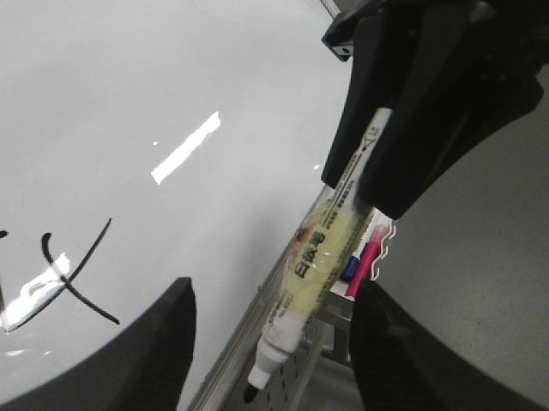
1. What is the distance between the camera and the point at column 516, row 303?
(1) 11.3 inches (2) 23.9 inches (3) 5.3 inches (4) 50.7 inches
(4)
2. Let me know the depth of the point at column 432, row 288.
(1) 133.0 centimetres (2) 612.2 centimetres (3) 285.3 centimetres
(1)
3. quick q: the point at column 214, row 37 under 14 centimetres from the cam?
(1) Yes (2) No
(2)
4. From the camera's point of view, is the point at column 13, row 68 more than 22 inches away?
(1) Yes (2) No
(2)
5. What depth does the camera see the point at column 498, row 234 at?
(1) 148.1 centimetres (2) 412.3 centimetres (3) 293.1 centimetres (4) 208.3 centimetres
(1)
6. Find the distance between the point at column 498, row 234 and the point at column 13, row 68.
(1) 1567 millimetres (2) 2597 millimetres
(1)
